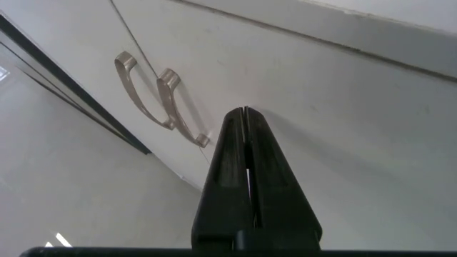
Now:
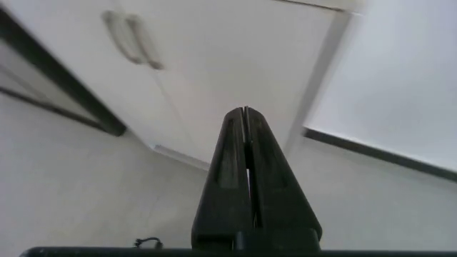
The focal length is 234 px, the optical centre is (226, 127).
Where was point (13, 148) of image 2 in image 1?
[43, 151]
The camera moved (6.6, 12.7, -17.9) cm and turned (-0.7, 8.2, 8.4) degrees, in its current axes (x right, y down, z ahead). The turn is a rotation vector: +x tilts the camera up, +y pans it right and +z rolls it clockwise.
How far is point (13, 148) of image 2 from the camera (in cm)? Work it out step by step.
Match in image 1: (43, 151)
Lens distortion: small
Without the rotation = (43, 151) rotated by (0.7, -8.2, -8.4) degrees = (-11, 184)
Disparity in y = 184 − 148 = 36 px
Pixels from centre = 184 − 127 = 57 px
Depth = (focal length × move down − pixels from centre × move ahead) ÷ disparity = (234 × 12.7 − 57 × (-17.9)) ÷ 36 = (2971.8 − (-1020.3)) ÷ 36 = 3992.1 ÷ 36 = 110.9 cm
